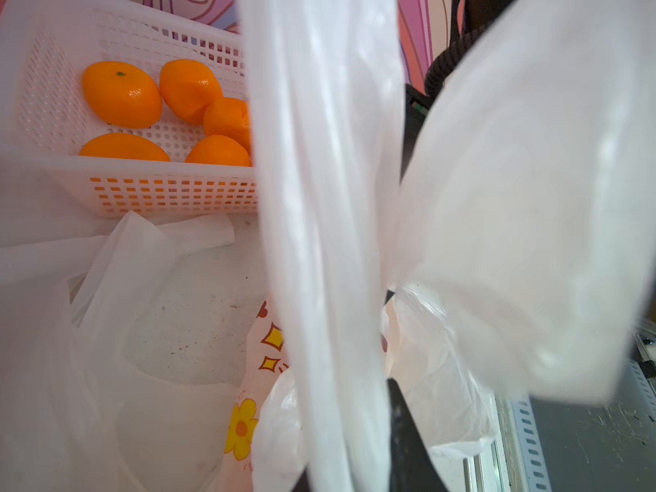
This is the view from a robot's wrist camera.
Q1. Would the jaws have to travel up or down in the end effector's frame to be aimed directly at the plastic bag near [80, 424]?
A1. It's down.

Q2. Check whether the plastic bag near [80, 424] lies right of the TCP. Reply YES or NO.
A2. NO

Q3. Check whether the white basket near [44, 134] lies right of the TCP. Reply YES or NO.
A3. NO

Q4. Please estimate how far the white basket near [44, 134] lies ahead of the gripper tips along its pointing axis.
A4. 19.2 centimetres in the pointing direction.

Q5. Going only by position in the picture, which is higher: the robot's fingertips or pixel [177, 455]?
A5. In the picture, the robot's fingertips appear higher than pixel [177, 455].

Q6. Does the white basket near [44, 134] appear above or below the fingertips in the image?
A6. The white basket near [44, 134] appears above the fingertips in the image.

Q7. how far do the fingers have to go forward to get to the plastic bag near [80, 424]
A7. Looks like 5.8 centimetres.

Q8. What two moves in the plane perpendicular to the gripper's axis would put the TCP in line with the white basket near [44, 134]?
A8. Move 28.2 centimetres left and 5.8 centimetres up.

